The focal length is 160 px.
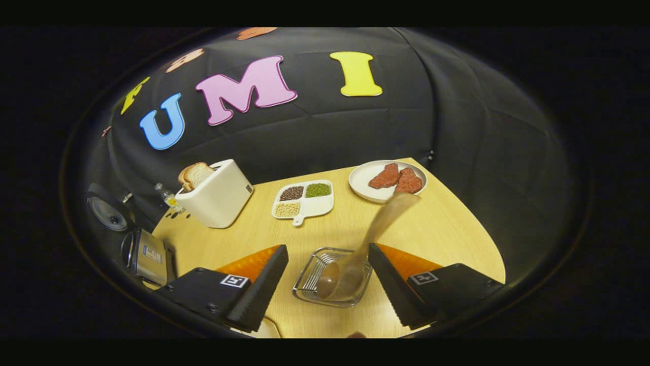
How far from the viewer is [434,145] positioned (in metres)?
0.562

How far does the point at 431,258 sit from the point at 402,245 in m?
0.065

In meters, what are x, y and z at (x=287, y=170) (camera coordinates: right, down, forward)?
(-0.151, -0.113, 0.590)

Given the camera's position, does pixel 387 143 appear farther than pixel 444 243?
Yes

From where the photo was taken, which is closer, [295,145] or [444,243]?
[444,243]

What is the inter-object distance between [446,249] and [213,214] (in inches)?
19.29

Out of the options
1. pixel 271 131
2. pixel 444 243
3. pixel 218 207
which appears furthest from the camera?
pixel 271 131

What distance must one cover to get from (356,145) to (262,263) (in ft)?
1.784

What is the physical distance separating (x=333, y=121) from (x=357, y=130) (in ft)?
0.319

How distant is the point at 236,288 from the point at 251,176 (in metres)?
0.609

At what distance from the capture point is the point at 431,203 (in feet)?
0.921

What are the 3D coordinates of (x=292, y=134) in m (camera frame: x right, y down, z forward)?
(-0.115, -0.236, 0.486)

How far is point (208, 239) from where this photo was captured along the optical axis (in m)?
0.297

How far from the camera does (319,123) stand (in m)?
0.467

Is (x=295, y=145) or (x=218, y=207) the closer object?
(x=218, y=207)

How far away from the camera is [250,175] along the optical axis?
1.910 ft

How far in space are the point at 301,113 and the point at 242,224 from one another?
0.420m

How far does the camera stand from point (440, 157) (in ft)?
1.888

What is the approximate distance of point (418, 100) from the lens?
1.293 ft

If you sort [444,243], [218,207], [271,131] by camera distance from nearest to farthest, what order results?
[444,243], [218,207], [271,131]

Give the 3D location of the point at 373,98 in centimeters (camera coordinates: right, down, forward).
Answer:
(16.9, -38.6, 41.0)

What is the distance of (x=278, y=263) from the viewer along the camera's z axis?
11.6 cm

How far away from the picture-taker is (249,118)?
411mm
